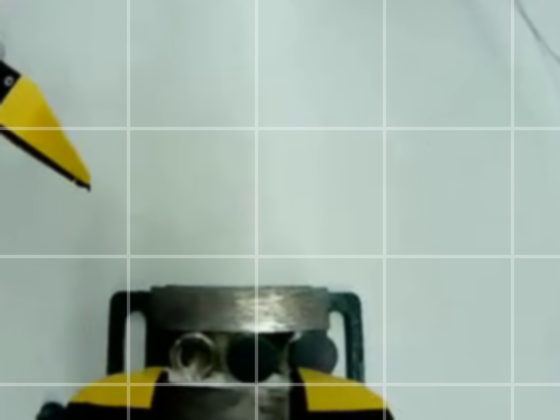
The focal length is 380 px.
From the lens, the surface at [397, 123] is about 26.6 cm away.
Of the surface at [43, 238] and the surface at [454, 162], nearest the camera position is the surface at [43, 238].
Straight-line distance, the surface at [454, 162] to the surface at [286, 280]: 15.8 cm.
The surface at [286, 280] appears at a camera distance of 21.0 cm.
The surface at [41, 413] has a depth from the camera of 15.1 cm.
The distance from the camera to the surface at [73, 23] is 25.8 cm.
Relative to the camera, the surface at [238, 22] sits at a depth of 28.0 cm.
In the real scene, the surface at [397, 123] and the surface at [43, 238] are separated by 25.5 cm, point to point.
